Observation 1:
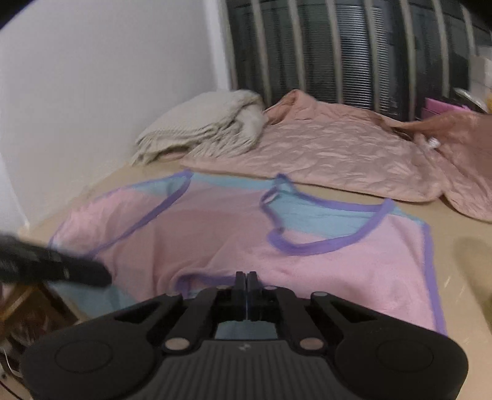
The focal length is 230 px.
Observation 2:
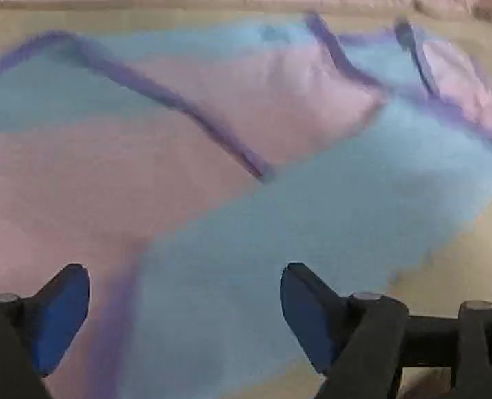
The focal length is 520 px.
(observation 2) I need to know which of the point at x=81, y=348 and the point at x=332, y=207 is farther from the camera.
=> point at x=332, y=207
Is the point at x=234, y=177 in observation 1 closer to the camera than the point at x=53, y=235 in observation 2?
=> No
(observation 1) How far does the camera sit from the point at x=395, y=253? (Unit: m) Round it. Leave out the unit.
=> 0.18
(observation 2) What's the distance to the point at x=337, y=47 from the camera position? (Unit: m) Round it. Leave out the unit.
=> 0.39
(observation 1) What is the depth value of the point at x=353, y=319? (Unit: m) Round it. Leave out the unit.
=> 0.07
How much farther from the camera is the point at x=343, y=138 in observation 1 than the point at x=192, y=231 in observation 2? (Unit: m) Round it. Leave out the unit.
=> 0.25
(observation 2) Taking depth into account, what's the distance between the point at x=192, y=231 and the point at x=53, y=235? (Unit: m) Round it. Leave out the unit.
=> 0.06
